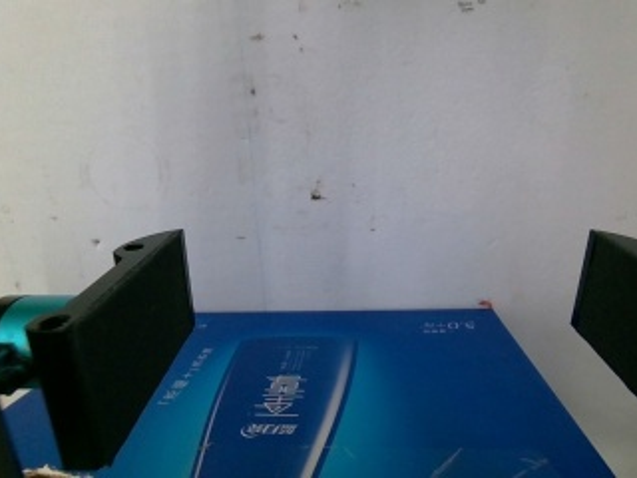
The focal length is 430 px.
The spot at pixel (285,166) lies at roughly 278 millimeters from the camera.
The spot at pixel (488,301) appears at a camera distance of 284 millimeters.
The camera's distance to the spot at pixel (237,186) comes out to 284 millimeters.
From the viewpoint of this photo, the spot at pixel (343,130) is 270 millimeters away.
